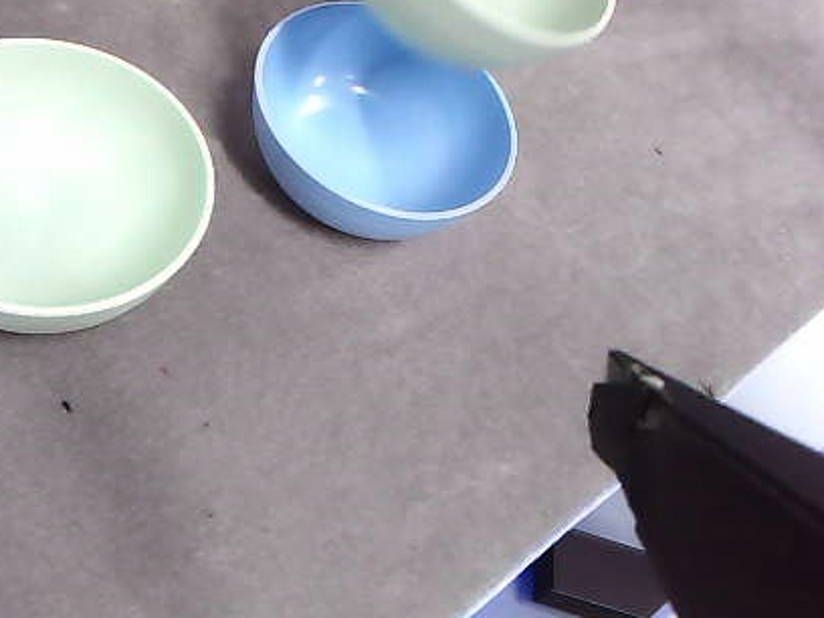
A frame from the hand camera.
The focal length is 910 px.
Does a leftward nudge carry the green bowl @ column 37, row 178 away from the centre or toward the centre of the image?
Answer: away from the centre
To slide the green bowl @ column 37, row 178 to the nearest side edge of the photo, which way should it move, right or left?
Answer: left
